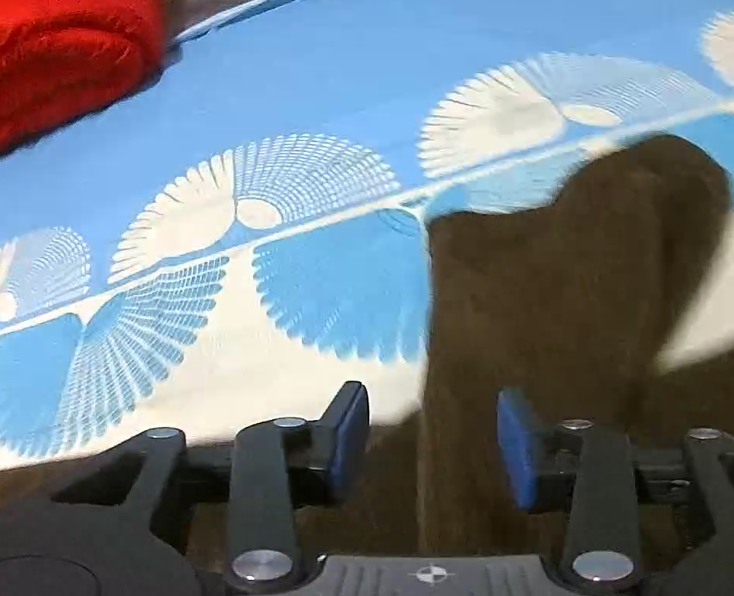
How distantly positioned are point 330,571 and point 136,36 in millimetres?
880

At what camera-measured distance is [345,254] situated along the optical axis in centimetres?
42.6

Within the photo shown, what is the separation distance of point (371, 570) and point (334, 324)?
32.6 cm

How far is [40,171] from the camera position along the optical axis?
0.716 metres

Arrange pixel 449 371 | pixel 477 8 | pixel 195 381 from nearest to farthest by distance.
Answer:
1. pixel 449 371
2. pixel 195 381
3. pixel 477 8

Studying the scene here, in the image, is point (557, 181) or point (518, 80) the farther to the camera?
point (518, 80)

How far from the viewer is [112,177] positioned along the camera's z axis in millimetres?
629

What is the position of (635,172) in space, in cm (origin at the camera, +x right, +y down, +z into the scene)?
(19.3, -9.0, 37.6)

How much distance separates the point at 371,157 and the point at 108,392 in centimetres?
29.7

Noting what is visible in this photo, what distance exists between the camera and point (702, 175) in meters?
0.360

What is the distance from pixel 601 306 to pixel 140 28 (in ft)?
2.520

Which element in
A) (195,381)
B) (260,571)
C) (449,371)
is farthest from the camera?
(195,381)

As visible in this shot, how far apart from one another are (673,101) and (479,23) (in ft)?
0.931

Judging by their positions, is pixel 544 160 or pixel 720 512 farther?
pixel 544 160

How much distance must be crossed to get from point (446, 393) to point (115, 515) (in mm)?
250

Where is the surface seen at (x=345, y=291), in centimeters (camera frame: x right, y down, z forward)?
(-1.5, -0.5, 40.2)

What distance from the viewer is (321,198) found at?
1.575 feet

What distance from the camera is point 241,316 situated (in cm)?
41.5

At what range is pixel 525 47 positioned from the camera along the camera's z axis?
0.561 m

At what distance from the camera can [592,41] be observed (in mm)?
533

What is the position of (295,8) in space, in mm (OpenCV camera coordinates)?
(-127, -466, 846)

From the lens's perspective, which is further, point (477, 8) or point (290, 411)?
point (477, 8)

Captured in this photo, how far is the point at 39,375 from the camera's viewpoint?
438mm
